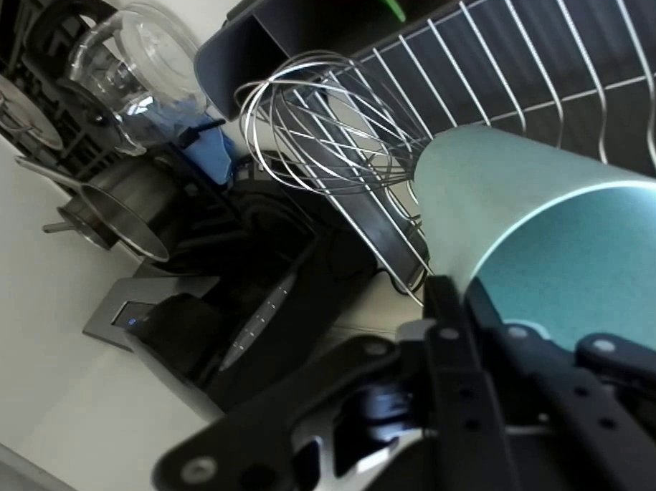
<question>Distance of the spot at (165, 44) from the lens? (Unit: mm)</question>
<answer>600 mm</answer>
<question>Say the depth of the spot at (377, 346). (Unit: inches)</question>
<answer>4.7 in</answer>
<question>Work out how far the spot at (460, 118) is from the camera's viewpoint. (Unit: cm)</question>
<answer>43.1 cm</answer>
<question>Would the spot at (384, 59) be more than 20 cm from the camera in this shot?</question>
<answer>yes</answer>
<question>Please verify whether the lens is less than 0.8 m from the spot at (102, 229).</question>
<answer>no</answer>
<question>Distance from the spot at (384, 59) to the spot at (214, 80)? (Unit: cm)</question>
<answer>13.9 cm</answer>
